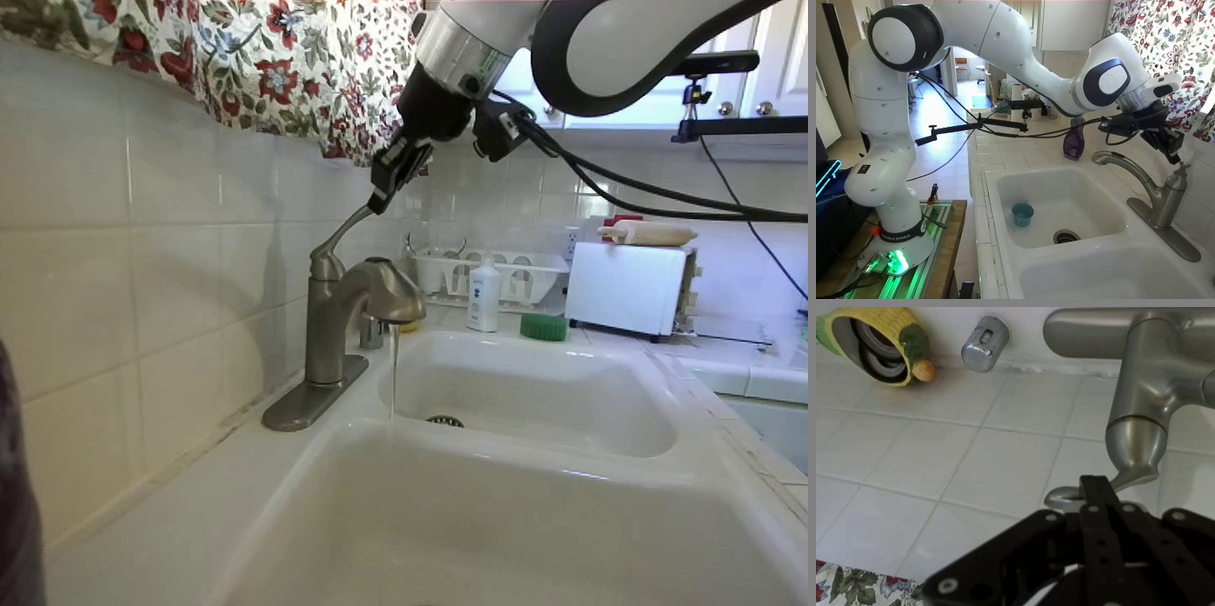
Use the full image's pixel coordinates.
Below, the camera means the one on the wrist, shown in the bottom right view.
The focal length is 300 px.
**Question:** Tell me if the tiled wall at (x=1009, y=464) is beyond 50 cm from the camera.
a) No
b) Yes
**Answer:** a

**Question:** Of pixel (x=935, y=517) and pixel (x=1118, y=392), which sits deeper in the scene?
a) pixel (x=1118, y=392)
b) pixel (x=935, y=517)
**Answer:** b

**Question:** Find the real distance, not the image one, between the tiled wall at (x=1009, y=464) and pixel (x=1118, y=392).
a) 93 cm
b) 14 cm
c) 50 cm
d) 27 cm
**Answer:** b

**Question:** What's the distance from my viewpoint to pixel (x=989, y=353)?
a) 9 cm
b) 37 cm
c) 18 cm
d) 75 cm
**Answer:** b

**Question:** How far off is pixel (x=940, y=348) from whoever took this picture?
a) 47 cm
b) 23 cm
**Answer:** a

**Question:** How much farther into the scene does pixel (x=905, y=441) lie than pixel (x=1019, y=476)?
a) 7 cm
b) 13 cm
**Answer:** a

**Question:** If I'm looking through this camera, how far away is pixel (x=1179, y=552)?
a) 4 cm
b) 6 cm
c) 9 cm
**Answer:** c

